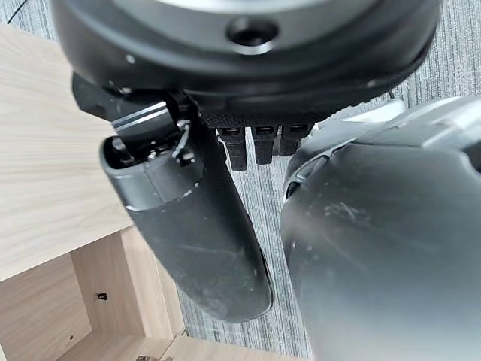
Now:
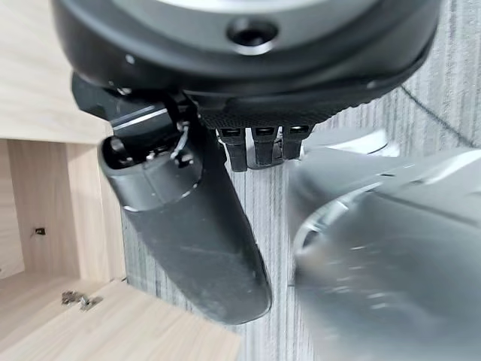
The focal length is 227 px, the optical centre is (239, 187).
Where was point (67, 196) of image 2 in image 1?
[123, 264]
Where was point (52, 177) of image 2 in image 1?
[107, 248]
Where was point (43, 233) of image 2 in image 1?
[105, 298]
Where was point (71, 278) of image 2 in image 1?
[137, 337]
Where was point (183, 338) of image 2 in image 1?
out of view
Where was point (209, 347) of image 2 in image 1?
out of view
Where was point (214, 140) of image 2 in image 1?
on the gripper
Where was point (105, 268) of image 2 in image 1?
[167, 326]
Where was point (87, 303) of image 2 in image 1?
out of view
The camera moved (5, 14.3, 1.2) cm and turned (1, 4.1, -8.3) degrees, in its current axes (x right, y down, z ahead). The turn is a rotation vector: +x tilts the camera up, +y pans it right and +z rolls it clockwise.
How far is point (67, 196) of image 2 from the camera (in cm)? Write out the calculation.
Match in image 1: (123, 264)
Lens distortion: small
Without the rotation = (123, 264) rotated by (-1, -4.1, 8.3) degrees = (90, 252)
Shift in y = 252 - 196 = 56 px
Pixels from centre = 252 - 187 = 65 px
Depth = (focal length × move down - pixels from centre × move ahead) / shift = (227 × 14.3 - 65 × 1.2) / 56 = (3246.1 - 78) / 56 = 3168.1 / 56 = 56.6 cm
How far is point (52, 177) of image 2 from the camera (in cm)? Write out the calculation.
Match in image 1: (107, 248)
Lens distortion: small
Without the rotation = (107, 248) rotated by (-1, -4.1, 8.3) degrees = (75, 233)
Shift in y = 233 - 177 = 56 px
Pixels from centre = 233 - 187 = 46 px
Depth = (focal length × move down - pixels from centre × move ahead) / shift = (227 × 14.3 - 46 × 1.2) / 56 = (3246.1 - 55.2) / 56 = 3190.9 / 56 = 57.0 cm
